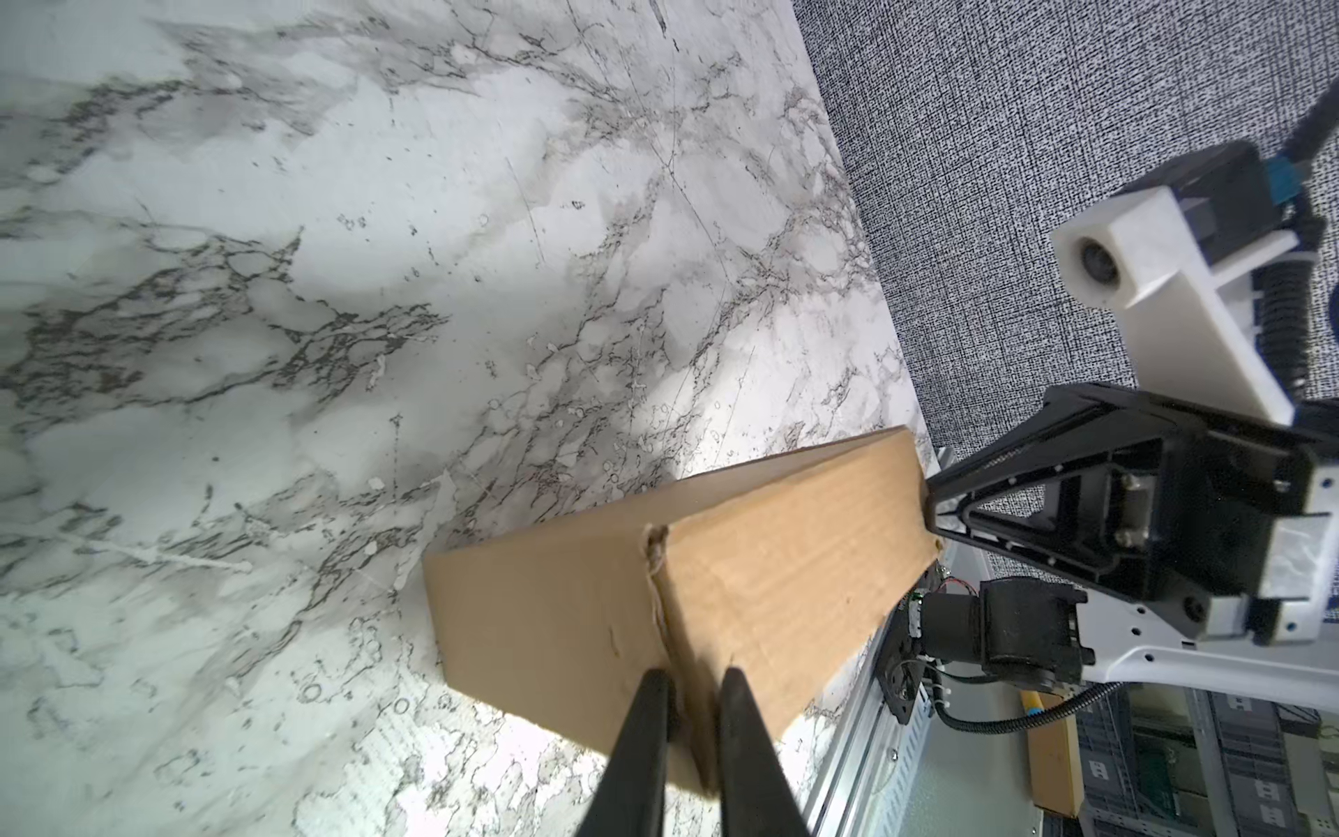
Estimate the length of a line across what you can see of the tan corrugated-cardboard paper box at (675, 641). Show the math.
Real size ~ 15.8 cm
Edges: (481, 700), (928, 566)
Apparent size = sqrt((928 - 481)**2 + (700 - 566)**2) = 467 px
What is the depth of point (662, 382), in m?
0.30
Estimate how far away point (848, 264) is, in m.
0.54
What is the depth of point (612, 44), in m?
0.31
